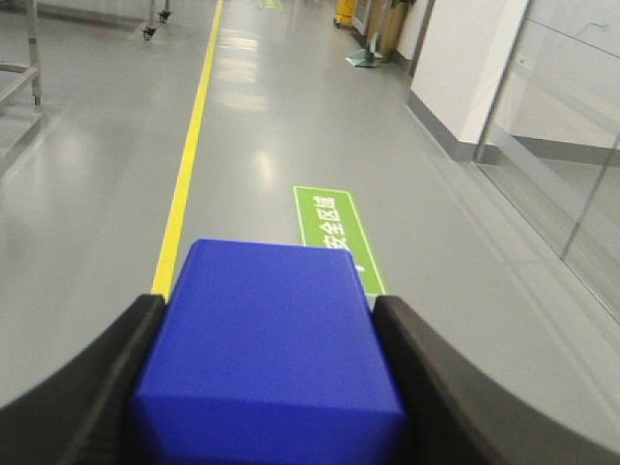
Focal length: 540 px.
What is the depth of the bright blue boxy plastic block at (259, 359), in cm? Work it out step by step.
Actual span: about 4.6 cm
Opposite edges: (148, 359), (384, 359)
Apparent span = 384 - 148 = 236 px
Depth = focal length * actual span / apparent span = 540 * 4.6 / 236 = 10.5 cm
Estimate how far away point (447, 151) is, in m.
3.11
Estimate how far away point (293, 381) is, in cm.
10.2
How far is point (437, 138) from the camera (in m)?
3.25
